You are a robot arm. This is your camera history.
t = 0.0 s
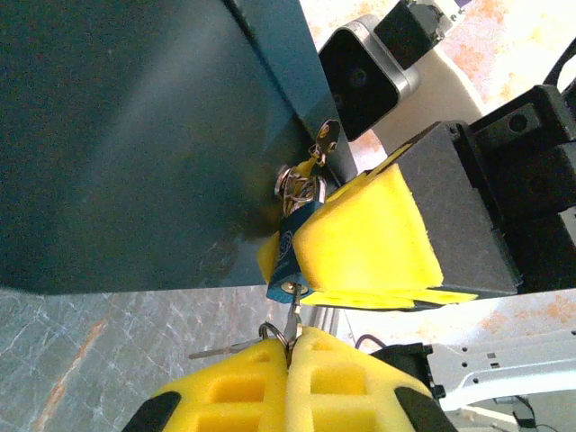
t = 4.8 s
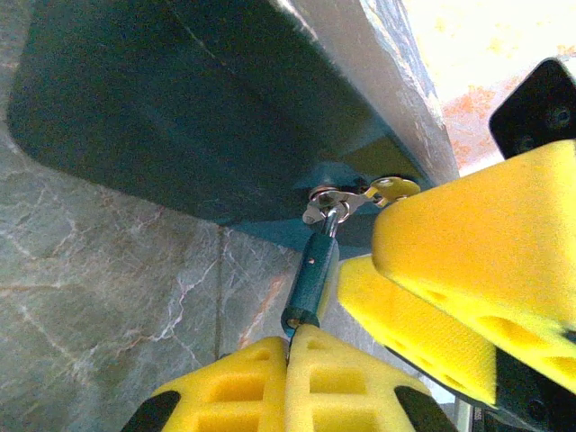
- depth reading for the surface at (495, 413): 11.7 centimeters.
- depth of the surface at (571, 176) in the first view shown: 10.9 centimeters.
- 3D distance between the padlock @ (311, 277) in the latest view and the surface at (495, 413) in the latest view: 8.2 centimeters.
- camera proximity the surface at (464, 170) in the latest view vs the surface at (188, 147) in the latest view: The surface at (188, 147) in the latest view.
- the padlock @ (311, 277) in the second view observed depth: 9.9 centimeters.
